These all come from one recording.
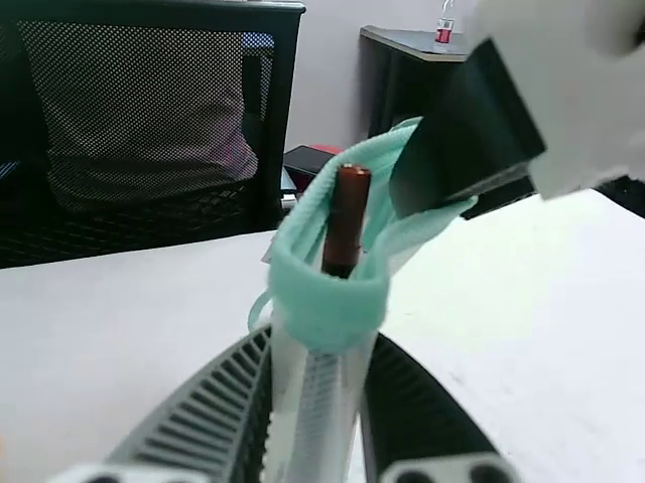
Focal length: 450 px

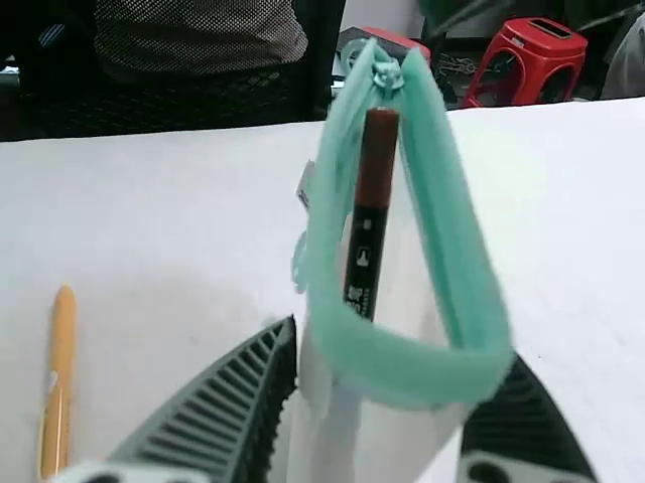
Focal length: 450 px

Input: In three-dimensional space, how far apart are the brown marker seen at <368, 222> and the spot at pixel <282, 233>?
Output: Roughly 24.0 centimeters
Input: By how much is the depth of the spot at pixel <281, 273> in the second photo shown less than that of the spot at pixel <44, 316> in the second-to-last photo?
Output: 5.6 centimeters
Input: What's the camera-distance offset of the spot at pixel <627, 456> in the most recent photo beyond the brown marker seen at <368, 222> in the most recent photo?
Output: Roughly 12.8 centimeters
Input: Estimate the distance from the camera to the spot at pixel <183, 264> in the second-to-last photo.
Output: Roughly 45.4 centimeters
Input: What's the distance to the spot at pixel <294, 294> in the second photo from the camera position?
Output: Roughly 32.1 centimeters
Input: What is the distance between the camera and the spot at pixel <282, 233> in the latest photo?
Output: Roughly 36.0 centimeters
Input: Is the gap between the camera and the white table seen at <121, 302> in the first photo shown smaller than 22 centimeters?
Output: No
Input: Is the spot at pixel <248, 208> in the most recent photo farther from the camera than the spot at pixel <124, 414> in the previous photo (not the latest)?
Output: Yes
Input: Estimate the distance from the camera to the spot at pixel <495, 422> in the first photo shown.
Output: Roughly 30.6 centimeters
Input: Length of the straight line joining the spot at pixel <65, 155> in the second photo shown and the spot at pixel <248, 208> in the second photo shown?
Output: Roughly 18.7 centimeters
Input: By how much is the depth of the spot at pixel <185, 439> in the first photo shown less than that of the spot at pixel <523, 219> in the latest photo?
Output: 29.2 centimeters
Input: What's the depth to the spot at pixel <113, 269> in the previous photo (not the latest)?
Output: Roughly 44.6 centimeters
